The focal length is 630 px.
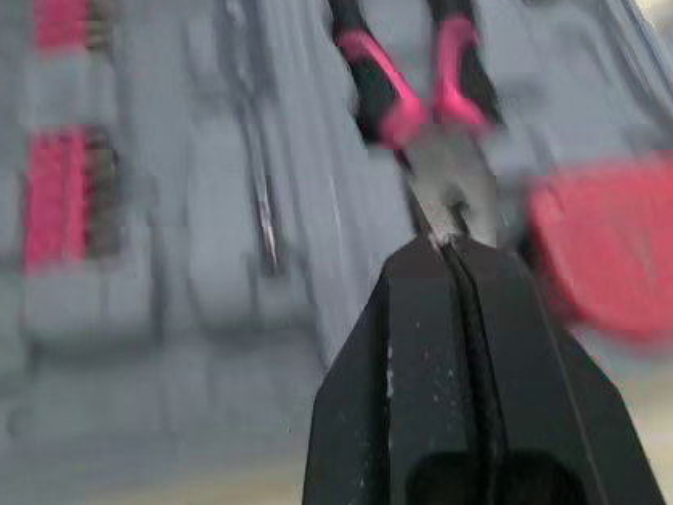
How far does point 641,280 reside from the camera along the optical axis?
17.6cm

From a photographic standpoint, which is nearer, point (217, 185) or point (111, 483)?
point (111, 483)

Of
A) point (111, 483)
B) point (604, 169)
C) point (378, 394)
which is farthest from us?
point (604, 169)

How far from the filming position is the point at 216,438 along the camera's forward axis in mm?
170

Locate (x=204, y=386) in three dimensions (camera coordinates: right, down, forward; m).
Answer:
(-0.035, 0.036, 0.177)

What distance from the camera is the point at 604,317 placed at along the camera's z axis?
6.76 inches

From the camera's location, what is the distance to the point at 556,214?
18.6cm

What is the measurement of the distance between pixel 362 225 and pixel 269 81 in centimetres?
6.5

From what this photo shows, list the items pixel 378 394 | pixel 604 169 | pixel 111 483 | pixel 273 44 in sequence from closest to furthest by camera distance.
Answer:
pixel 378 394 < pixel 111 483 < pixel 604 169 < pixel 273 44

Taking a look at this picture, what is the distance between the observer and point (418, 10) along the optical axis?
231 millimetres

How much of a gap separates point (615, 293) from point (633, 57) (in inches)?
3.88

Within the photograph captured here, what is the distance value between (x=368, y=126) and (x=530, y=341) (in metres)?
0.15

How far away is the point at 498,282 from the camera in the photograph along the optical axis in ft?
0.24

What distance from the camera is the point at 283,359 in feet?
0.59

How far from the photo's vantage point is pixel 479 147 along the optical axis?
20.1 cm

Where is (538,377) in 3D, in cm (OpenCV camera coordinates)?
(2.0, 1.2, 6.2)

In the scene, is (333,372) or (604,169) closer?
(333,372)

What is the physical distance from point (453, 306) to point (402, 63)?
167 mm

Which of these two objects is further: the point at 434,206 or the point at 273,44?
the point at 273,44

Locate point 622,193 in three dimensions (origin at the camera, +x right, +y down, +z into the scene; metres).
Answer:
(0.090, -0.018, 0.187)

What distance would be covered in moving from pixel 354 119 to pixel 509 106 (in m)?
0.06

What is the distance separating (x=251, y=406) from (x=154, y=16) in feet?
0.49

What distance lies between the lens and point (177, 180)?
0.20 m
